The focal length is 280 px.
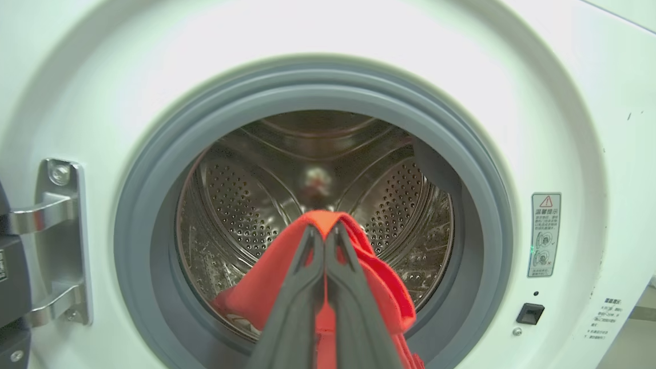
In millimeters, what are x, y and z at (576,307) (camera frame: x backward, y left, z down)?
(-216, -202, 100)

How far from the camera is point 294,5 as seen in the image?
0.479 feet

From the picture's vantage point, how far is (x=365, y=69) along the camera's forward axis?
0.518 ft

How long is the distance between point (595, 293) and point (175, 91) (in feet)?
1.086

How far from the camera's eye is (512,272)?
208mm

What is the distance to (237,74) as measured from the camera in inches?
5.99

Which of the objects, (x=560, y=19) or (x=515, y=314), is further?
(x=515, y=314)

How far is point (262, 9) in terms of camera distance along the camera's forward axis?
0.478ft

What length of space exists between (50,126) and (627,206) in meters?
0.373

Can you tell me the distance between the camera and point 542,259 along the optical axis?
0.203 metres

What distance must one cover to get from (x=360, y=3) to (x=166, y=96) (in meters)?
0.120

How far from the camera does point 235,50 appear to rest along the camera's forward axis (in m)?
0.149

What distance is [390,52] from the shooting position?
155mm

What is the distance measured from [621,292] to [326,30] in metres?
0.288

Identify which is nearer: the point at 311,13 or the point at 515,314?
the point at 311,13

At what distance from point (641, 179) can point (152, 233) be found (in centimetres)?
33.3

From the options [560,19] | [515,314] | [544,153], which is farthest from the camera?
[515,314]

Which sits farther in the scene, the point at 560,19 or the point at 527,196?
the point at 527,196

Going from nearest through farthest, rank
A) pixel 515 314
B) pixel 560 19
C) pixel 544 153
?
1. pixel 560 19
2. pixel 544 153
3. pixel 515 314

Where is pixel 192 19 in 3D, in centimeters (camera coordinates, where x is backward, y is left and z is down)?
(-14.5, 7.3, -8.8)

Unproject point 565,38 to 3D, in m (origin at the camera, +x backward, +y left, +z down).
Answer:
(-0.149, -0.137, -0.084)

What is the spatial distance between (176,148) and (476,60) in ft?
0.606

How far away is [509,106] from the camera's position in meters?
0.169
